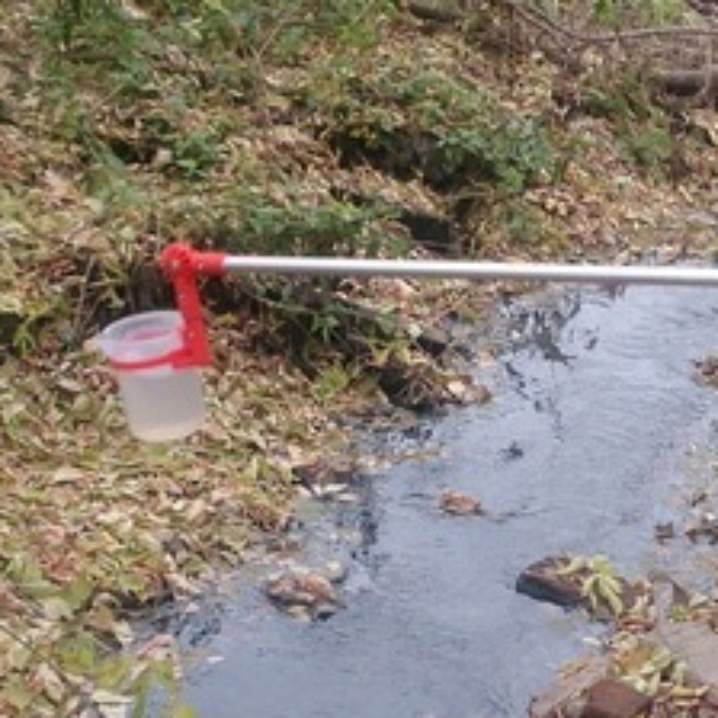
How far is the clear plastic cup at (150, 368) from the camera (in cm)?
384.0
